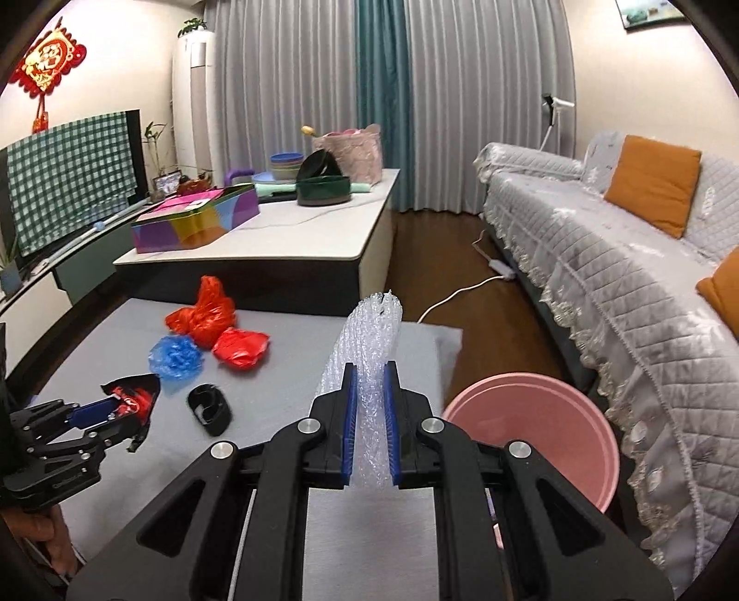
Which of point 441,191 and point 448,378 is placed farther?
point 441,191

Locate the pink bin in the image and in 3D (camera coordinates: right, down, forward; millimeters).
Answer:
(540, 425), at (267, 189, 354)

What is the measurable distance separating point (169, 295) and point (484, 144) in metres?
2.159

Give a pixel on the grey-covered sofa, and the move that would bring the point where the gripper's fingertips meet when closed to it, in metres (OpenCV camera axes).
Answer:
[600, 258], offset (0.527, -0.139, 0.353)

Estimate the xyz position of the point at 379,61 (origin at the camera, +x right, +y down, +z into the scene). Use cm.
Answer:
(7.6, -175.1, 150.1)

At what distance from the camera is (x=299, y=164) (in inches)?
33.27

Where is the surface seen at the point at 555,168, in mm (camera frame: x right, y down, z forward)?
(1132, -819, 1311)

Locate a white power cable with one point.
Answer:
(462, 290)

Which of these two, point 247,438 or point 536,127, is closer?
point 247,438

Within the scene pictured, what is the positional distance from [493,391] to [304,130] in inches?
36.51

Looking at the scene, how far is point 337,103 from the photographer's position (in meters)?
1.739

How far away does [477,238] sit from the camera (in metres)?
1.610

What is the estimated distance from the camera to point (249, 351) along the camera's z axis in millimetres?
332

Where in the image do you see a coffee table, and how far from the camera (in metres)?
[314, 230], 0.483 metres

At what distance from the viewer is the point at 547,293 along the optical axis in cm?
71.8

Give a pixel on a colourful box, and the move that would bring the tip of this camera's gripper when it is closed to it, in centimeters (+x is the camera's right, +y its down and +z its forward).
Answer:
[196, 222], offset (-31.3, -18.4, 30.2)

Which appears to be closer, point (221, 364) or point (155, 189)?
point (221, 364)

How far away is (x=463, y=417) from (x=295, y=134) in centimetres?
227.0

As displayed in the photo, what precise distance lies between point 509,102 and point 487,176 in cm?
87.5

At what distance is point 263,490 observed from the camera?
49mm

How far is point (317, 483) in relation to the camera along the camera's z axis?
61 mm

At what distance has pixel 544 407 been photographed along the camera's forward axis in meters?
0.344
